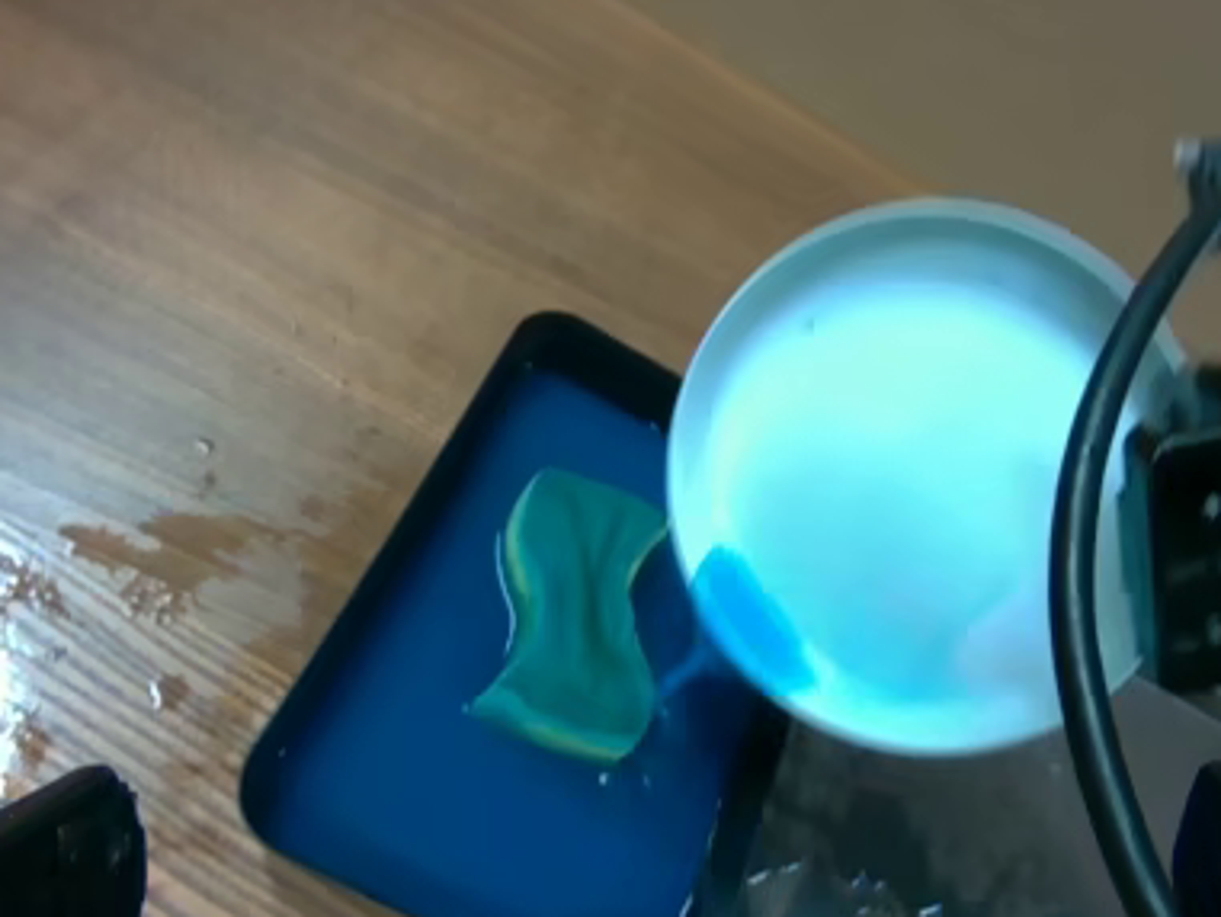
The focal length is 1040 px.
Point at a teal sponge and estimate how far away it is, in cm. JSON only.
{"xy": [568, 620], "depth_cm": 43.3}
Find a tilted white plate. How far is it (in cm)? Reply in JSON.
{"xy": [898, 485], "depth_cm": 32.9}
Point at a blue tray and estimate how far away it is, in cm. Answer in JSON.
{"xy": [437, 742], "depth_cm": 41.6}
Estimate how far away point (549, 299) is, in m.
0.553
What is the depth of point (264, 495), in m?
0.442
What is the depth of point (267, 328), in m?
0.481
